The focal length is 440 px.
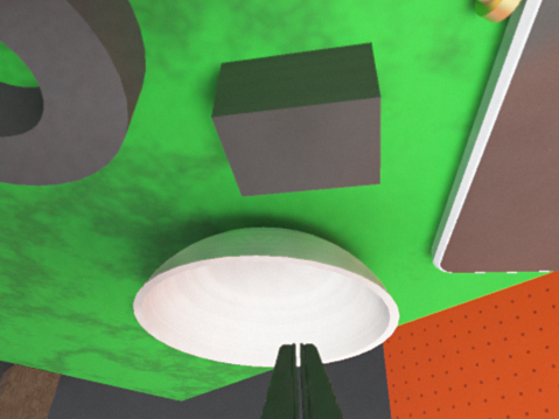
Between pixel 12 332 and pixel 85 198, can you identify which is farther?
pixel 12 332

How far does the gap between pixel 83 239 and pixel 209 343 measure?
0.071 m

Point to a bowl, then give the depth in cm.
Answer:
(265, 298), 20.3 cm

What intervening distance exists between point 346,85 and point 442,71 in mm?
31

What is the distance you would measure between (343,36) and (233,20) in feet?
0.084

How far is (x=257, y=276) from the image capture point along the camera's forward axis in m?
0.187

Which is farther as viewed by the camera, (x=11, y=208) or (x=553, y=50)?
(x=11, y=208)

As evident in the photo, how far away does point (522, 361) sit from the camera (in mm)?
464

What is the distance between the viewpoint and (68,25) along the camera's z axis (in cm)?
8.3

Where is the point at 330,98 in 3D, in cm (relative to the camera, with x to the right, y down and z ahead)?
(1.1, -2.4, 9.5)

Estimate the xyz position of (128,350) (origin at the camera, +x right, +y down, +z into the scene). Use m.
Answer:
(-0.093, 0.088, 0.275)

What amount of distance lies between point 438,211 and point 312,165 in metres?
0.067

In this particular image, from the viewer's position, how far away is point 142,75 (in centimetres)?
11.0

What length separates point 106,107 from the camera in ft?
0.323

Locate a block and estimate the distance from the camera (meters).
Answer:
(301,120), 0.098 meters

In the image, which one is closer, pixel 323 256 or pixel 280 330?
pixel 323 256

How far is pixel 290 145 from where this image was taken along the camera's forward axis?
0.341 feet

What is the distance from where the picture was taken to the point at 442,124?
0.124 m

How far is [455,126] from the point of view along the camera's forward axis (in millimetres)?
124
